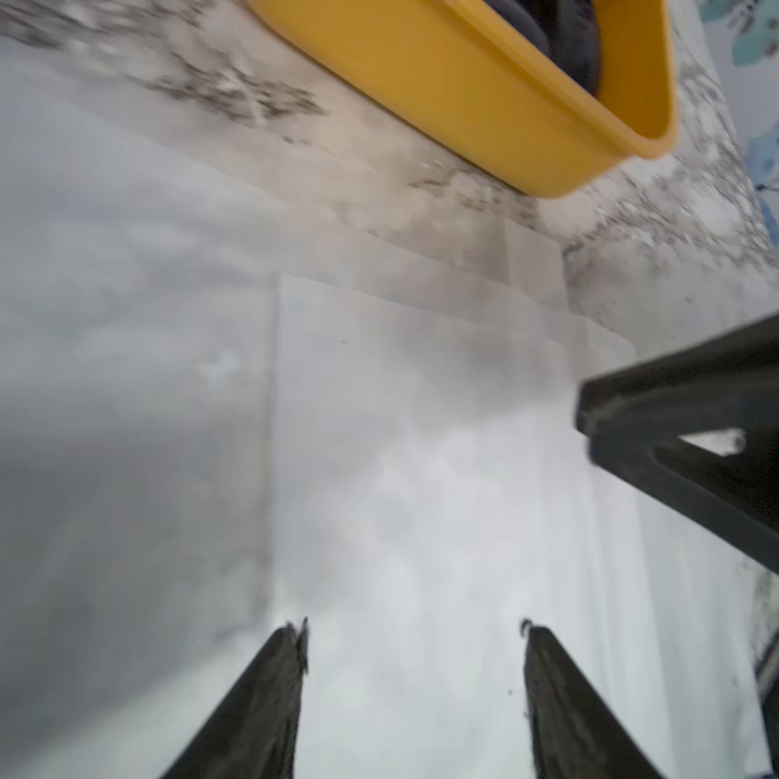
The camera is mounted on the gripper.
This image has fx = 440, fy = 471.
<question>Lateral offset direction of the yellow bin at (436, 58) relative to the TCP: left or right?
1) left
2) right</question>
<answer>2</answer>
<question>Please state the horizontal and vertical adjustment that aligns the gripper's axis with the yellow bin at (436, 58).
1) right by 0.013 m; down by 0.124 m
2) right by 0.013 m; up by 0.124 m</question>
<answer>2</answer>
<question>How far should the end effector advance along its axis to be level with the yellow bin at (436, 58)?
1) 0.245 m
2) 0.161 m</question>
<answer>2</answer>
